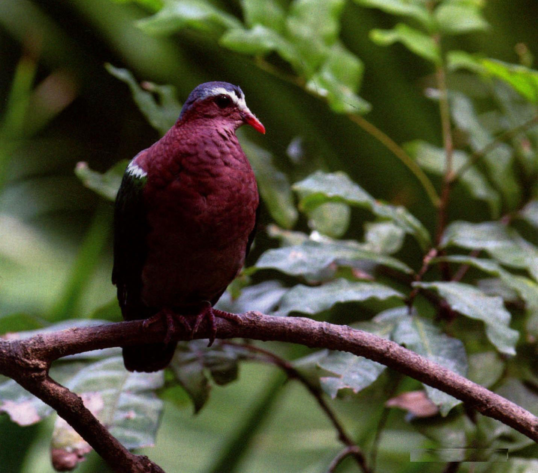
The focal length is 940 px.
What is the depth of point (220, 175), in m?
0.446
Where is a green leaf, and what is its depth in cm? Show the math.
Pixel: (322, 257)
Edge pixels: (258, 260), (408, 267)
Size in pixels = √((408 - 258)² + (267 - 260)²) = 150 px
Real size ≈ 9.2 cm
Depth = focal length × real size / size in pixels = 940 × 9.2 / 150 = 57.7 cm
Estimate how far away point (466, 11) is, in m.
0.720
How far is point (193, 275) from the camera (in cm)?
49.6
